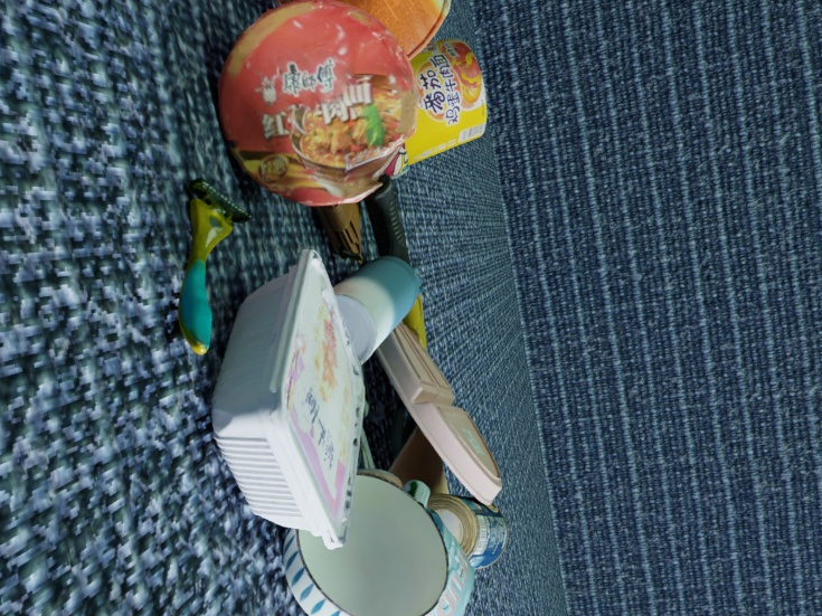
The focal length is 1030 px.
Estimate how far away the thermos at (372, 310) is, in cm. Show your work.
Opposite edges: (416, 270), (349, 342)
Real size across the line of sight ≈ 8.7 cm
Apparent size = sqrt((416 - 349)^2 + (342 - 270)^2) = 98 px
Depth = focal length * real size / apparent size = 1030 * 8.7 / 98 = 91.4 cm
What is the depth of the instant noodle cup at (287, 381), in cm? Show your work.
Opposite edges: (306, 250), (278, 526)
Real size across the line of sight ≈ 18.3 cm
Apparent size = sqrt((306 - 278)^2 + (526 - 250)^2) = 277 px
Depth = focal length * real size / apparent size = 1030 * 18.3 / 277 = 68.0 cm
